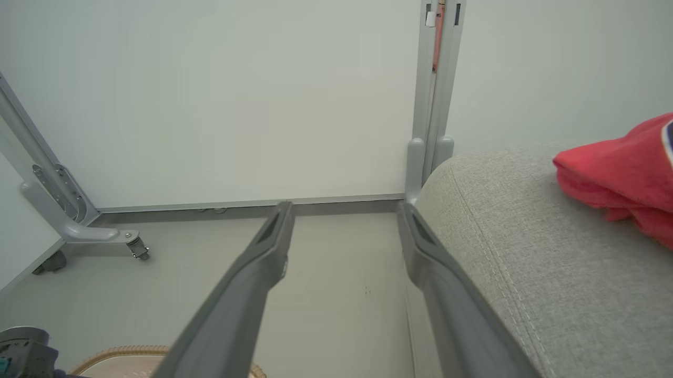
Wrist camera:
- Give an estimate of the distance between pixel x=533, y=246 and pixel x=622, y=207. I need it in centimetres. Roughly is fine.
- About 6 cm, straight-line.
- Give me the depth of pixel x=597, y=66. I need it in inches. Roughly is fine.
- Approximately 20 in.
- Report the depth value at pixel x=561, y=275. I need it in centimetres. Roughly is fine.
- I'd estimate 17 cm.
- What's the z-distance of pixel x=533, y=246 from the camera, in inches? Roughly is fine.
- Pixel x=533, y=246 sits about 8 in away.
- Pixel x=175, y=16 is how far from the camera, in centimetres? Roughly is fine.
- About 49 cm from the camera.
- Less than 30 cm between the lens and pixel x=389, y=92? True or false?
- False
